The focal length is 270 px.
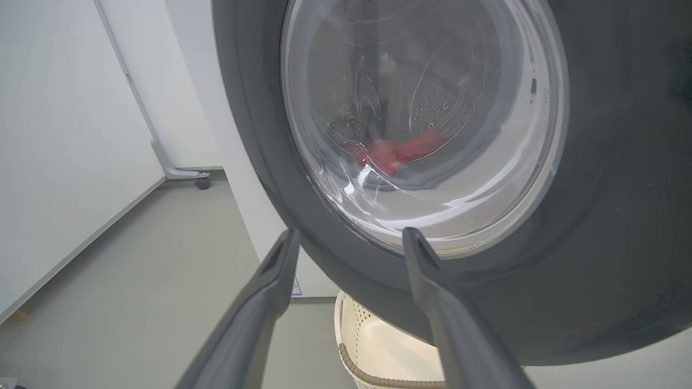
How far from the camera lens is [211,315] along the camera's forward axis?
1.740 ft

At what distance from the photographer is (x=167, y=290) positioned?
0.557m

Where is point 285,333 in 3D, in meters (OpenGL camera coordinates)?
(-0.123, -0.256, -0.529)

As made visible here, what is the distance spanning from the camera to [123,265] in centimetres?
58.9

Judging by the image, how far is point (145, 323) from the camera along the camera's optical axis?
19.40 inches

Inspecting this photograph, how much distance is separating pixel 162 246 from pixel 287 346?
410 mm

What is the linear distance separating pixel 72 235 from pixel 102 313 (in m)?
0.298

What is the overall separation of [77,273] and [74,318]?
129 mm

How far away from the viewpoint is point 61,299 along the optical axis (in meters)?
0.501

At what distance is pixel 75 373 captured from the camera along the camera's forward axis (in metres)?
0.407

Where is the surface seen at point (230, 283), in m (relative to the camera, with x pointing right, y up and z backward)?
(-0.263, -0.174, -0.593)

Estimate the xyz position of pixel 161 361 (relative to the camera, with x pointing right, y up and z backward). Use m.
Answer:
(-0.325, -0.272, -0.448)

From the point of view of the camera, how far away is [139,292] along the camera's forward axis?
54.4 cm

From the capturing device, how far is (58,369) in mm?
406

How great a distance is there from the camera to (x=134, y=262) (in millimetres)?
600

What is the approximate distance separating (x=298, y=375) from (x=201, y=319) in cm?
22.3
